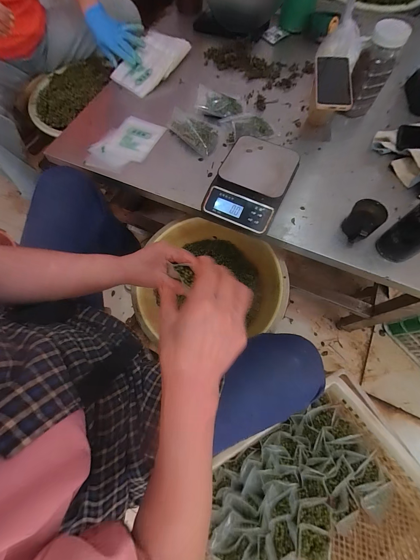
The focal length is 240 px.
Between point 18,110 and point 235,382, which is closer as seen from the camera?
point 235,382

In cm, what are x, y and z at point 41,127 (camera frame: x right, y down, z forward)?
(-55.1, -49.6, 77.5)

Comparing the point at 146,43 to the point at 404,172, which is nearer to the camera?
the point at 404,172

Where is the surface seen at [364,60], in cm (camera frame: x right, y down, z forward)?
(37.2, -52.9, 57.1)

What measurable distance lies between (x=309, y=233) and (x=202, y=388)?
418 mm

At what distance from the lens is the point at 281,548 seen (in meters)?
0.463

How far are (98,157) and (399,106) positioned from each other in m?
0.820

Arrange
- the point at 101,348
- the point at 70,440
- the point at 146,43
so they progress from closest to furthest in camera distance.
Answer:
the point at 70,440, the point at 101,348, the point at 146,43

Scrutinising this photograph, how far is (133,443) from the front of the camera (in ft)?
1.144

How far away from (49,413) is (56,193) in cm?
49.9

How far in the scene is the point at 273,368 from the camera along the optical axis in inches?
16.18

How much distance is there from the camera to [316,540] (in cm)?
46.6

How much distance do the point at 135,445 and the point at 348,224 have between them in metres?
0.549

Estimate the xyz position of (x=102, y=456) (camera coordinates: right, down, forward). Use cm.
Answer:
(-13.9, 22.8, 30.7)

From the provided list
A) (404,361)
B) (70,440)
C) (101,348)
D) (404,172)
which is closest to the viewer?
(70,440)

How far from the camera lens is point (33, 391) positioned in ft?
0.686

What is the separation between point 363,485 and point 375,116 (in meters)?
0.899

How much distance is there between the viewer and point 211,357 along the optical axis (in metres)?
0.214

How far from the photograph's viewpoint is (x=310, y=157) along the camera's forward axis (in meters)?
0.602

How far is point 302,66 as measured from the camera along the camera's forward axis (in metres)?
0.733

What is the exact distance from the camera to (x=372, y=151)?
610mm

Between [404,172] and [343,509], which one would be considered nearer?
[343,509]

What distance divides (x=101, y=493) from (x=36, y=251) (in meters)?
0.345
